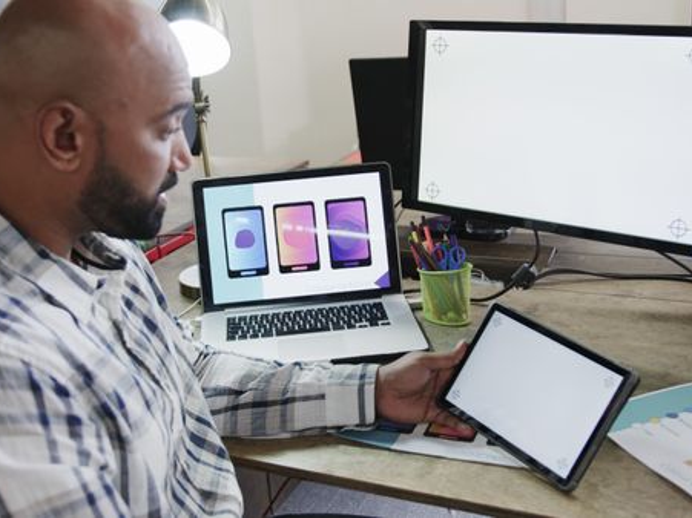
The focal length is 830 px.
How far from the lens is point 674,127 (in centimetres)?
117

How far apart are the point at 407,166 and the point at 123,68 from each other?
76 centimetres

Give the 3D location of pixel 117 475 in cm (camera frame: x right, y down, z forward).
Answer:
(-21, 20, 76)

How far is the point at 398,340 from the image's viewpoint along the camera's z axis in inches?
48.0

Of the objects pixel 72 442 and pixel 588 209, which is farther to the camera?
pixel 588 209

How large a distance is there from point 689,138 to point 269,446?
2.34ft

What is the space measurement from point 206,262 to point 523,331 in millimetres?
572

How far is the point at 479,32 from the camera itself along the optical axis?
134cm

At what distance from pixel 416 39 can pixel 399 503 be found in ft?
4.08

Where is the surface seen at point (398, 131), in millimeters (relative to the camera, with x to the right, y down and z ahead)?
(110, -271, 1749)

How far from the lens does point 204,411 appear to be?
3.39ft

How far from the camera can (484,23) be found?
1.34m

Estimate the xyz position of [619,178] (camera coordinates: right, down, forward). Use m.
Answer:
(0.41, -0.12, 1.24)

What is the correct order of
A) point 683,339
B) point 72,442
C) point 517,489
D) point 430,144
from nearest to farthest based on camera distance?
point 72,442 → point 517,489 → point 683,339 → point 430,144

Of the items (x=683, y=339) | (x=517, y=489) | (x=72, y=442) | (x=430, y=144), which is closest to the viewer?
(x=72, y=442)

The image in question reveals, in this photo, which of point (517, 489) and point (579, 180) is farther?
point (579, 180)

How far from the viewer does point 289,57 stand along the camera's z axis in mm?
3587

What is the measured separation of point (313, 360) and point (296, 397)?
143 mm

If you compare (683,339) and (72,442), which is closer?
(72,442)

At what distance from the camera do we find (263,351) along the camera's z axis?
4.01 ft

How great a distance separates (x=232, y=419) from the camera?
1.06 metres

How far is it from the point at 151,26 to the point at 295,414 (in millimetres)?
493

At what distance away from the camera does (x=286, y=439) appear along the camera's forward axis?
1030 mm
